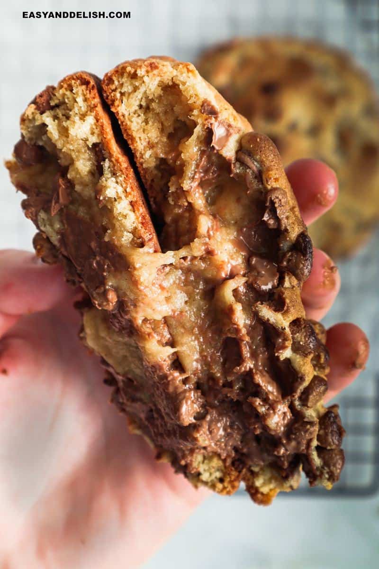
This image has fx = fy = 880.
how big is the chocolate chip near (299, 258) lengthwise close to 10 mm
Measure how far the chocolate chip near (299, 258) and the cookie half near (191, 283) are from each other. Best guess: 25 mm.
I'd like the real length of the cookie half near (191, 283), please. 103 mm, roughly.
